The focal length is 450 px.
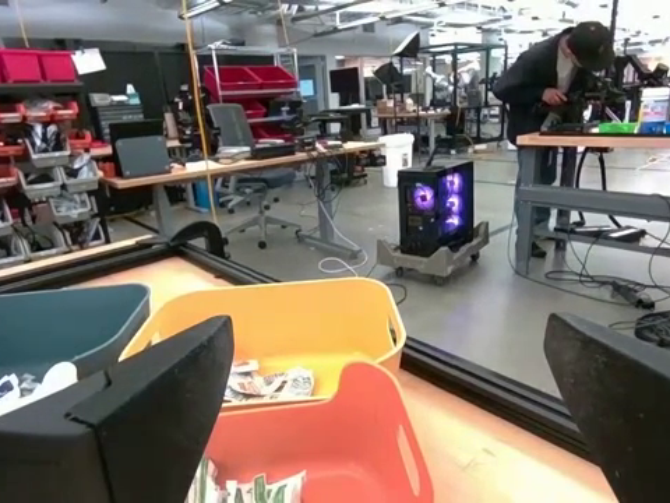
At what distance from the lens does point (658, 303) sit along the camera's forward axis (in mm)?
1870

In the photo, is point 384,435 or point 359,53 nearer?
point 384,435

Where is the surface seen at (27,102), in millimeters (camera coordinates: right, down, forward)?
(-1338, -646, 1969)

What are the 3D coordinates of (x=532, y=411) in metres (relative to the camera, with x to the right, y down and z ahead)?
(0.147, 0.119, 0.330)

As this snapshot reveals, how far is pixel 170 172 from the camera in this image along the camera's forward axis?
6.895 feet

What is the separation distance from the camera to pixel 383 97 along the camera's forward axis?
160.84 inches

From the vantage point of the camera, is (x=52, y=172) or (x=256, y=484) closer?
(x=256, y=484)

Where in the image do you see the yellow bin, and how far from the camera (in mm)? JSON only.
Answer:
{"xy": [302, 324], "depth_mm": 443}

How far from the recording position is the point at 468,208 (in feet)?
7.94

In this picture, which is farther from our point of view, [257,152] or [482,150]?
[482,150]

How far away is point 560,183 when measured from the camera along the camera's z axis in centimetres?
218.6

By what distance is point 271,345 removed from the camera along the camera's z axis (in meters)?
0.45

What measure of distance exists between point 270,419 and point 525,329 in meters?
1.70

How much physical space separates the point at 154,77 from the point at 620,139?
3361 mm

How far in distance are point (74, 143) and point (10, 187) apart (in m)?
0.35

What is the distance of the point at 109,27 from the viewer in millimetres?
3479

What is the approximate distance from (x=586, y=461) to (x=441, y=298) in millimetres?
1880

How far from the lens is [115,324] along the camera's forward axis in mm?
463
